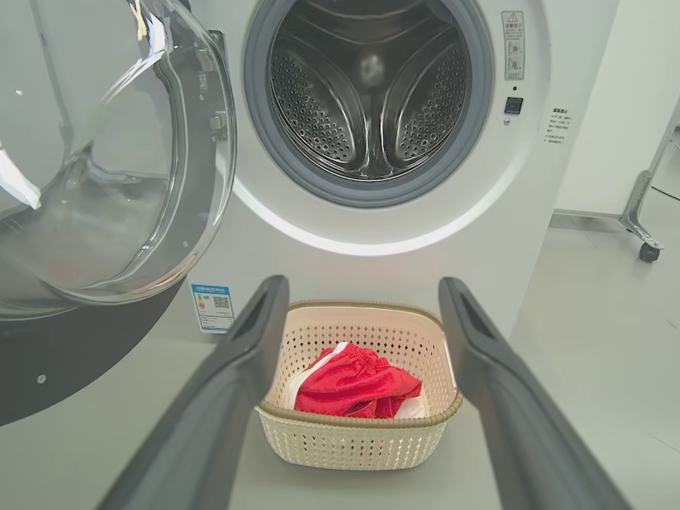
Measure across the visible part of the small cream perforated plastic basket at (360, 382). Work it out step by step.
Physical size ~ 23.8 cm
Endpoints: (357, 469), (363, 302)
Size in pixels = sqrt((363 - 357)**2 + (469 - 302)**2) = 167 px
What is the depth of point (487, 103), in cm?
48.5
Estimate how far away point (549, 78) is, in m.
0.457
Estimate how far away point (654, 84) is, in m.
0.927
